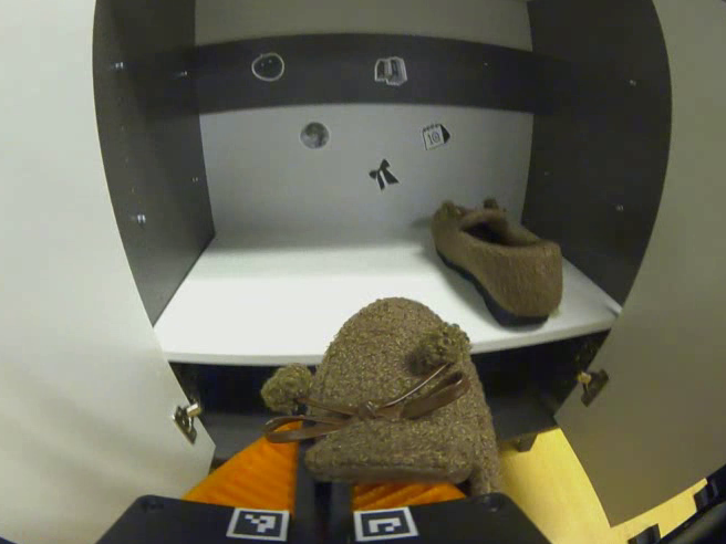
1. What's the depth to the spot at pixel <318, 346> in centimetres?
The scene depth at the spot at pixel <318, 346> is 29cm.
2. Estimate the camera's range to the spot at pixel <118, 133>. Use centimetres.
Looking through the camera, the spot at pixel <118, 133> is about 22cm away.
3. How far is the spot at pixel <131, 91> from where the picture was taken in centimetres?
In camera coordinates, the spot at pixel <131, 91> has a depth of 22cm.
4. Camera distance of the spot at pixel <372, 182> in centimetres?
The camera sees the spot at pixel <372, 182> at a depth of 50cm.
5. Find the distance between the spot at pixel <372, 182> and the spot at pixel <318, 346>. Use centimetres.
The spot at pixel <372, 182> and the spot at pixel <318, 346> are 30cm apart.
6. Using depth, how far is the spot at pixel <118, 133> from the spot at pixel <131, 91> in centimetres?
From the spot at pixel <118, 133> to the spot at pixel <131, 91> it is 5cm.
7. Work out how far the spot at pixel <262, 322> is from the camera's viewpoint. Use centimetres.
The spot at pixel <262, 322> appears at a camera distance of 32cm.
8. how far away is the spot at pixel <367, 35> from the camera in this shot
Use centimetres.
The scene depth at the spot at pixel <367, 35> is 37cm.
